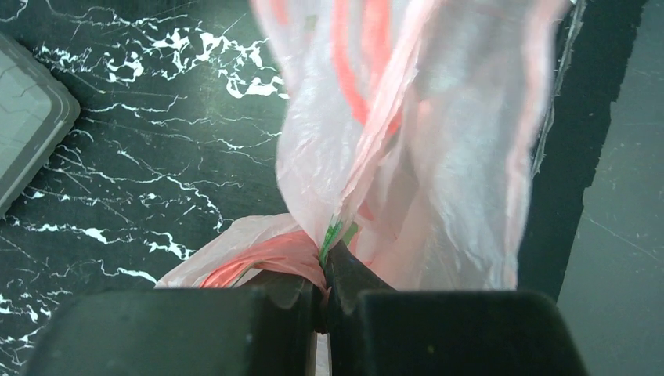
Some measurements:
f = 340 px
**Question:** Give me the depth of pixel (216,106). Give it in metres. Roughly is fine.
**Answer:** 0.35 metres

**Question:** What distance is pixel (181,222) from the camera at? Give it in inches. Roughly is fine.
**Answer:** 14 inches

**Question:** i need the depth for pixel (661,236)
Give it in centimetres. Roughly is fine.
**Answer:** 32 centimetres

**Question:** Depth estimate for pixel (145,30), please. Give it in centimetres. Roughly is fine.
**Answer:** 34 centimetres

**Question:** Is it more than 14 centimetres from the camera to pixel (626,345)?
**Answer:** Yes

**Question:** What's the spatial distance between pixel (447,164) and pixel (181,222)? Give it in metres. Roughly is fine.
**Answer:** 0.28 metres

